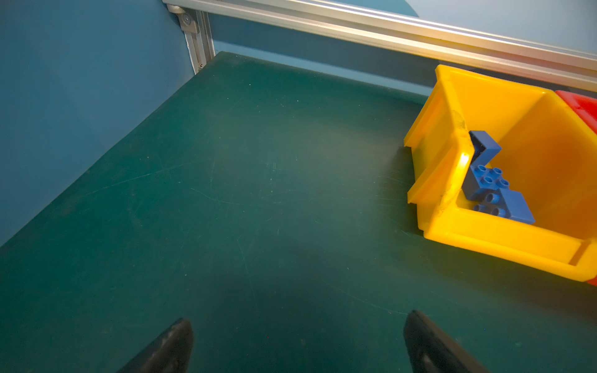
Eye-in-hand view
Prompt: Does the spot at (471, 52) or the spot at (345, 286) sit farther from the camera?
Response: spot at (471, 52)

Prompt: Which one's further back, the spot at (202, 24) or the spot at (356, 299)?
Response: spot at (202, 24)

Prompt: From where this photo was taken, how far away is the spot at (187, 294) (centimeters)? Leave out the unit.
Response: 15.3

